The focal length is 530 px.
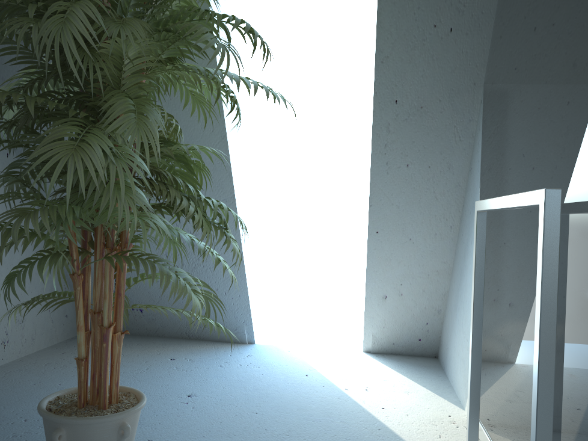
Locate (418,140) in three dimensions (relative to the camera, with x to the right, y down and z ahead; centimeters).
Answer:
(55, -35, 235)

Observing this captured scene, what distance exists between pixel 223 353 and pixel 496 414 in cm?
169

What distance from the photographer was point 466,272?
7.81 ft

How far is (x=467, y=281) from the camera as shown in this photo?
235 cm

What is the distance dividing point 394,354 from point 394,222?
0.98 meters

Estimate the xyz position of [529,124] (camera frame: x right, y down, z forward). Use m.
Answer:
(0.67, -0.27, 1.52)

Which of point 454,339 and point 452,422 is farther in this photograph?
point 454,339

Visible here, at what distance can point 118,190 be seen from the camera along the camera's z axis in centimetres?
110

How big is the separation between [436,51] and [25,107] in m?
1.51

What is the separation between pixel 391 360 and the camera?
308cm

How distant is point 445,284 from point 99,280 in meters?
1.92

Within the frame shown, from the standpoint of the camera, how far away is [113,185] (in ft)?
3.66

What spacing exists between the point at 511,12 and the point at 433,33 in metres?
0.36

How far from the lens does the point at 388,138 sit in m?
2.37

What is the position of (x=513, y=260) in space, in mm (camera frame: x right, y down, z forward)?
(670, 121, 1638)

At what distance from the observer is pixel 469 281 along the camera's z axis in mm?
2293

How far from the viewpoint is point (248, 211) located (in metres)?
2.97

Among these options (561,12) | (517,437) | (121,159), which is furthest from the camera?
(517,437)

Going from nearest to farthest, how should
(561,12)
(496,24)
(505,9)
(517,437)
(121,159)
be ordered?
1. (121,159)
2. (561,12)
3. (517,437)
4. (505,9)
5. (496,24)

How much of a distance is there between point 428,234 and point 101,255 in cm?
168

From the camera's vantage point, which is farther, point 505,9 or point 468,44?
point 468,44

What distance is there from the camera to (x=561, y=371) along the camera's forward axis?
3.97 ft

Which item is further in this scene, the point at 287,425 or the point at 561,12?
the point at 287,425
